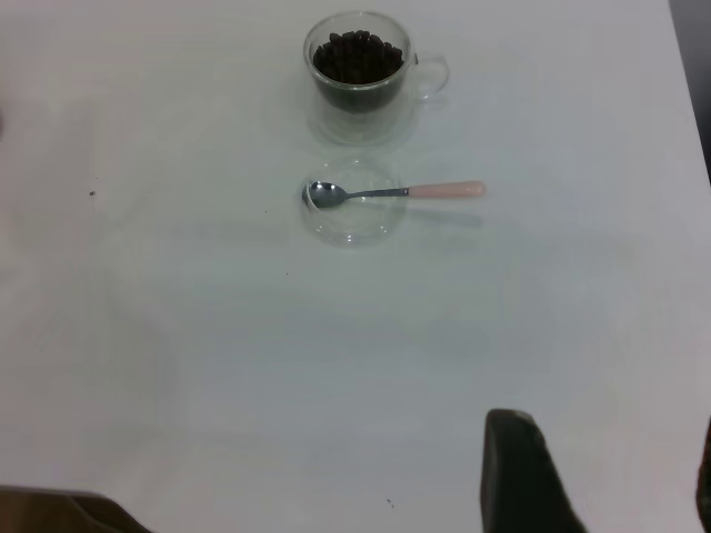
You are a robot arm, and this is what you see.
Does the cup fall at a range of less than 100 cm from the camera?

yep

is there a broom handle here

nope

